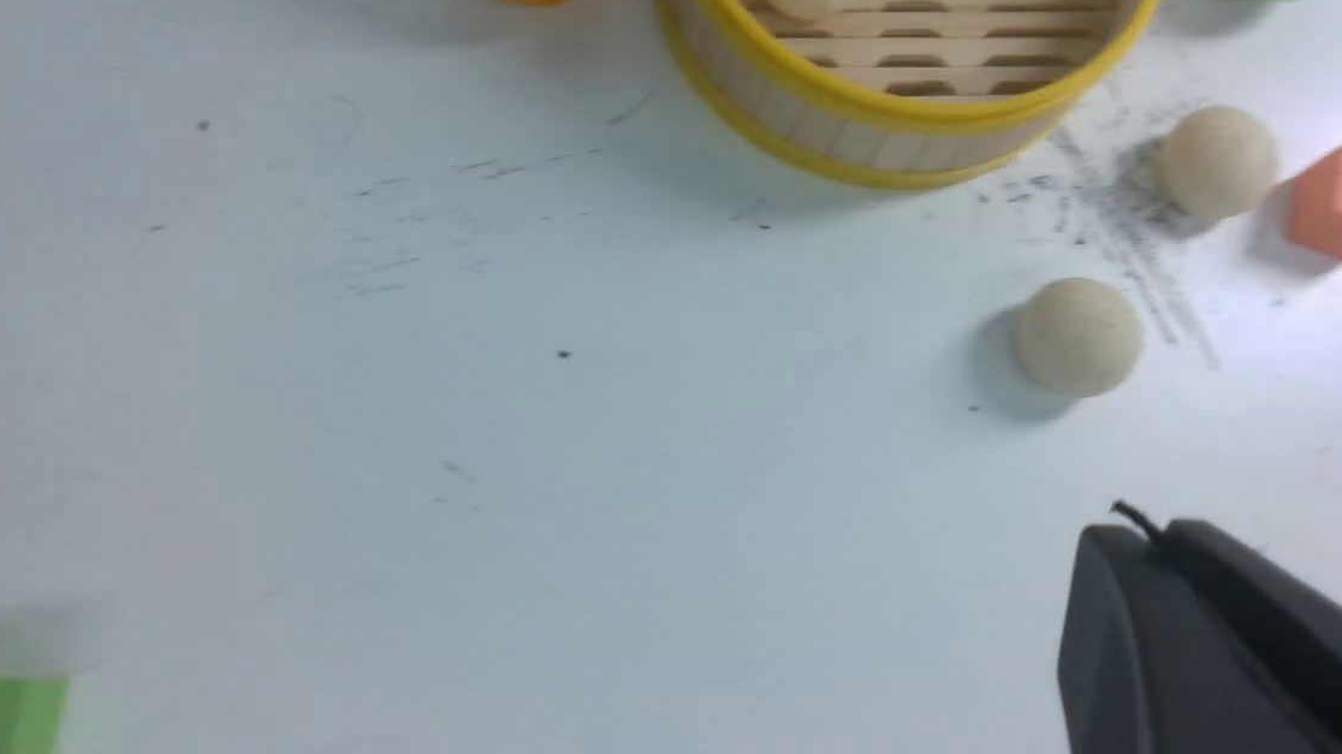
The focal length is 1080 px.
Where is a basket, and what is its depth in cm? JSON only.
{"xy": [1014, 40], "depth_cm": 49.1}
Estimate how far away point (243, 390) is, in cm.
42.4
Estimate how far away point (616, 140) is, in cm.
48.0
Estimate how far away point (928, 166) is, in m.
0.472
